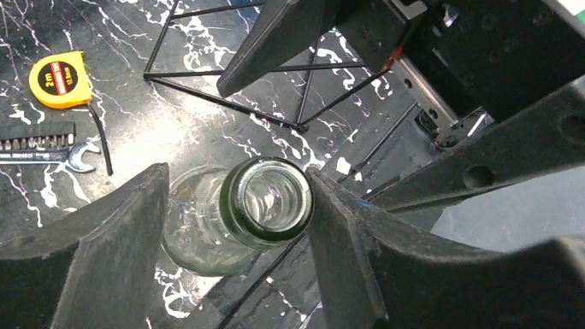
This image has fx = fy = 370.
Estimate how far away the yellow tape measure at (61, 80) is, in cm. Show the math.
Real span ≈ 5.7 cm
Endpoints: (30, 87), (87, 76)
Span in pixels = √((87 − 30)² + (87 − 76)²) = 58 px
Distance from the camera = focal length × real span ÷ span in pixels = 370 × 5.7 ÷ 58 = 36.4 cm
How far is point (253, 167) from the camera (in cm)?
13.0
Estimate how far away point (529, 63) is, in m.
0.12
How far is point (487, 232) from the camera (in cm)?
49.4
